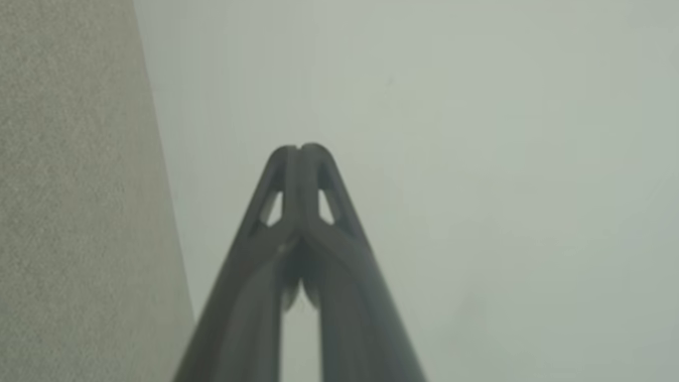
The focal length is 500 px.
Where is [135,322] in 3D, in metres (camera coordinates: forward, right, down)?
(0.358, -0.145, 0.093)

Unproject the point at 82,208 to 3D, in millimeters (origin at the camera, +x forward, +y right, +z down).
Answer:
(269, -142, 10)

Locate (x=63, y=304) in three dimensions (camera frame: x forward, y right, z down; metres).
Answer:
(0.258, -0.143, 0.059)

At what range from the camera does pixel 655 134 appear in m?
0.56

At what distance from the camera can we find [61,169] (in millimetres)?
244

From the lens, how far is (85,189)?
27.2 cm

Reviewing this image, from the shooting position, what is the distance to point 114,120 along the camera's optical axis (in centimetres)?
30.6

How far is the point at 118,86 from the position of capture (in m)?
0.31

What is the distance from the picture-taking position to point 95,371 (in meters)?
0.30

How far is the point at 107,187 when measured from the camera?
0.979 ft

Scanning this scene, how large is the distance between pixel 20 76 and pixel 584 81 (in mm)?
530

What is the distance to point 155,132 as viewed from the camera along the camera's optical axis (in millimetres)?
385

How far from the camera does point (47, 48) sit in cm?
22.4

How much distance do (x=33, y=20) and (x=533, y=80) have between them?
1.640 ft
